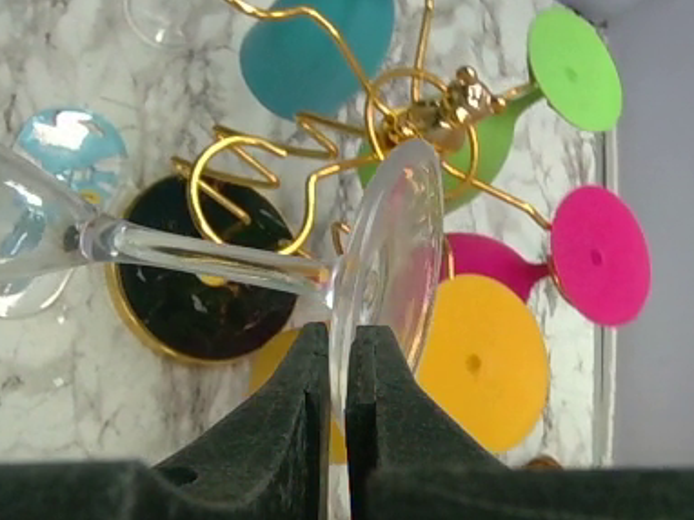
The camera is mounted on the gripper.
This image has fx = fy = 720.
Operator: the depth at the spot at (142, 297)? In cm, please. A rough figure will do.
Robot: Around 53 centimetres.
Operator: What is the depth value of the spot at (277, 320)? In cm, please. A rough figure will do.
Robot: Around 58 centimetres.
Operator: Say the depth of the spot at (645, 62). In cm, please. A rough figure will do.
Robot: Around 93 centimetres.
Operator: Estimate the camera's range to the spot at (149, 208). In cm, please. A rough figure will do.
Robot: Around 54 centimetres.
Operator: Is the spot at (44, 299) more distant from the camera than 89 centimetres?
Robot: No.
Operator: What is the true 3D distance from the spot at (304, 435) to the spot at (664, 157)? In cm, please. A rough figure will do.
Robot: Around 88 centimetres.
